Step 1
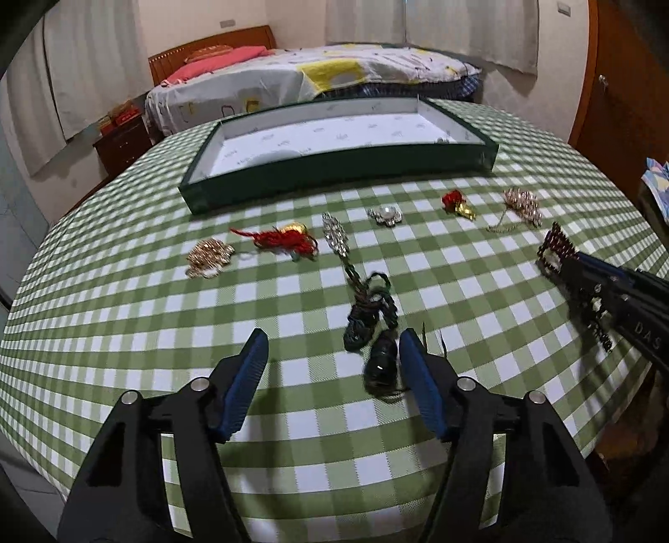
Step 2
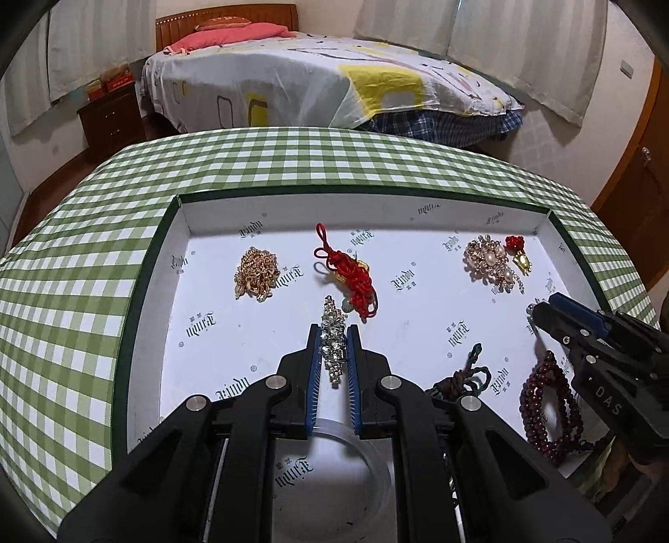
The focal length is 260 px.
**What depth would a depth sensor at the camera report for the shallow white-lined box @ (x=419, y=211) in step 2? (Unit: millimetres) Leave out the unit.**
180

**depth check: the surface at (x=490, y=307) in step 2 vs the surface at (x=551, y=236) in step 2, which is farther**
surface at (x=551, y=236) in step 2

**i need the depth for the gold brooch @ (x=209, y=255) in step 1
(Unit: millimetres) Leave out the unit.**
181

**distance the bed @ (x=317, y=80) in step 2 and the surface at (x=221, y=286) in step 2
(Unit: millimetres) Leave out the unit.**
362

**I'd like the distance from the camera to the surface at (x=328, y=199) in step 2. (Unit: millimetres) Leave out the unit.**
164

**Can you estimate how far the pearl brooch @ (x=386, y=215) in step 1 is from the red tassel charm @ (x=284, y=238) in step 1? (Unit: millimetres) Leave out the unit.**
78

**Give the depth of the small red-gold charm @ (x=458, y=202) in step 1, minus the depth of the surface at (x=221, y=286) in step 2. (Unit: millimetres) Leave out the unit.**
52

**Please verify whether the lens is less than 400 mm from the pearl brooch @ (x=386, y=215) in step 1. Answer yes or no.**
yes

